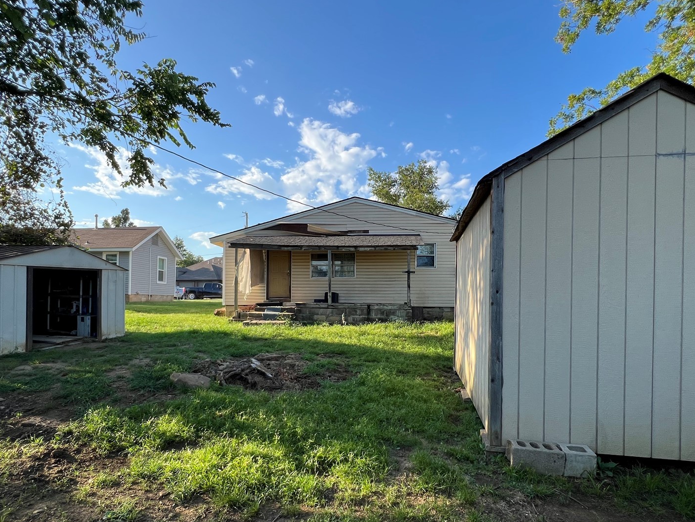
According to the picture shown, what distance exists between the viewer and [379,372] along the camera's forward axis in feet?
18.0

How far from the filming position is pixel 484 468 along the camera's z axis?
2794 millimetres

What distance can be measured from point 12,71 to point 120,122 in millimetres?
1630

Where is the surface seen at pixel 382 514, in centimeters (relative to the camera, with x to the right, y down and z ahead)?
(26, 180, 218)

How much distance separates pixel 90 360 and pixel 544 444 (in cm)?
768

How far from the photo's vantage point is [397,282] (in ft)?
44.7

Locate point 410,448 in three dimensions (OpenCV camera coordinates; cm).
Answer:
(65, 193, 322)

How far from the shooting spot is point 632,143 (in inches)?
119

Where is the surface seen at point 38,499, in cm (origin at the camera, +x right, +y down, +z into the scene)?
(-232, 181, 238)

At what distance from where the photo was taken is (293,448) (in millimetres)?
3032

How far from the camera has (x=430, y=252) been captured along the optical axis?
45.1 ft

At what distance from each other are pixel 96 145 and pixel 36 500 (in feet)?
21.6

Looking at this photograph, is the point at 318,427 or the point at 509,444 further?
the point at 318,427

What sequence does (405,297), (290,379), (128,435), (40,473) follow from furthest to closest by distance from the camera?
(405,297) > (290,379) > (128,435) > (40,473)

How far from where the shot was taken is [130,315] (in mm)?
14055

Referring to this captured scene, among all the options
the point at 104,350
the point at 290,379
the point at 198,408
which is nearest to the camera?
the point at 198,408

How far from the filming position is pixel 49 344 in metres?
7.95

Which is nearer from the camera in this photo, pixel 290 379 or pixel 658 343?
pixel 658 343

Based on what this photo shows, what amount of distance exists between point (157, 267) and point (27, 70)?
2025 cm

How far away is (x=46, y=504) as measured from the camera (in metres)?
2.32

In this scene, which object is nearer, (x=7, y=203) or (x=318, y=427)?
(x=318, y=427)

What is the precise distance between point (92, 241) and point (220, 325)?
53.5ft

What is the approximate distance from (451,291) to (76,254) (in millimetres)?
12040
